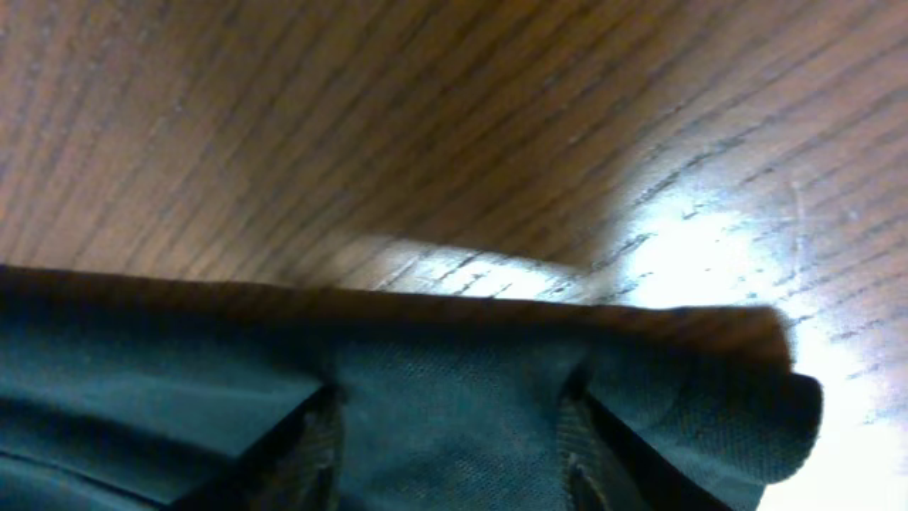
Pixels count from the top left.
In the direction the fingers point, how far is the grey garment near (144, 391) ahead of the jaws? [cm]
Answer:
The remaining forward travel before the fingers are even with the grey garment near (144, 391) is 1.2 cm.
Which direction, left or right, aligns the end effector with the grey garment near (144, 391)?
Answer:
The side of the gripper that the grey garment near (144, 391) is on is the left.
